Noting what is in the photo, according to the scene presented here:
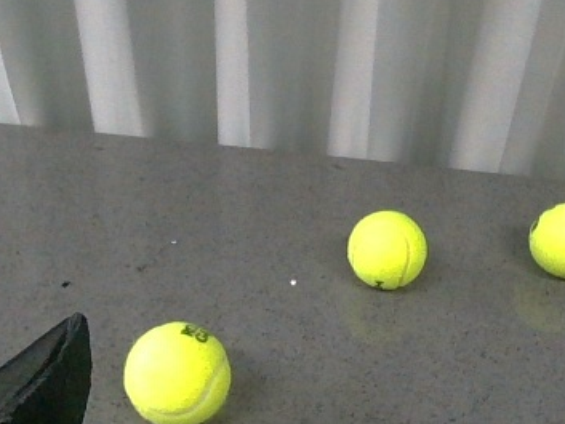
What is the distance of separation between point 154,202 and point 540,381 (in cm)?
39.7

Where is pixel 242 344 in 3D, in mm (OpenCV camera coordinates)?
(-30, 101, 488)

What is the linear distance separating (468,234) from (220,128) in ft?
1.035

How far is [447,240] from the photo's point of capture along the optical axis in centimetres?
62.7

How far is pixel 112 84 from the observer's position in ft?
2.455

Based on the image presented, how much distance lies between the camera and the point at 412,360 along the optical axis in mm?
483

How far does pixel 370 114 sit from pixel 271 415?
0.393 meters

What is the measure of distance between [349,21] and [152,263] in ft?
1.067

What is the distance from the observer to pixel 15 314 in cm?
50.3

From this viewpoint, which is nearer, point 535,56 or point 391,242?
point 391,242

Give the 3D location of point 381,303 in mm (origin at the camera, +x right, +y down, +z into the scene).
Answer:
(84, 77, 540)

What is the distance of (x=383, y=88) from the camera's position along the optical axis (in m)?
0.702

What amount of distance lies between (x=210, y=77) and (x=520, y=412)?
1.592 ft

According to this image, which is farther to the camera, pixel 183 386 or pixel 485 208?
pixel 485 208

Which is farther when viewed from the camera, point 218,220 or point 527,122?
point 527,122

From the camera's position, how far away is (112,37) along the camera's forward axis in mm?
710

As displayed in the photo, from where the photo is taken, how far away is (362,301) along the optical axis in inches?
21.21

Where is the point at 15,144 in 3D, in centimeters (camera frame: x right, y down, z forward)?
(-31.4, -7.9, 75.1)

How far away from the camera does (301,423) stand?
1.403 ft

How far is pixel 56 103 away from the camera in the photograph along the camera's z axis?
2.627 feet

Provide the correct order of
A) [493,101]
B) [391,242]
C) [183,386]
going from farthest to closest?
[493,101], [391,242], [183,386]

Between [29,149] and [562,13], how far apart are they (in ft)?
1.978

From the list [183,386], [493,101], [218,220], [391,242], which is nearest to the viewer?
[183,386]
